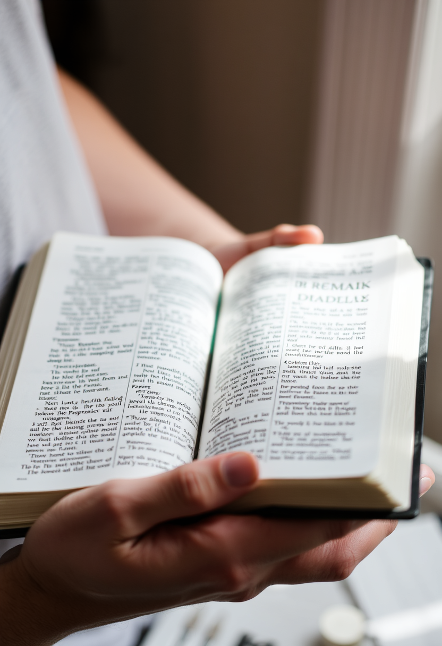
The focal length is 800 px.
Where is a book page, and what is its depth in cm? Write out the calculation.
Pixel: (303, 359)
Endpoints: (274, 476), (332, 245)
Size in the image = √((332 - 274)² + (476 - 245)²) = 238 px
Physical size ≈ 15.5 cm
Distance = focal length × physical size / size in the image = 800 × 15.5 / 238 = 52.1 cm
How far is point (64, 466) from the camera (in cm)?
49.0
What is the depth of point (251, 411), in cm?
49.6
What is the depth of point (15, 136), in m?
0.641
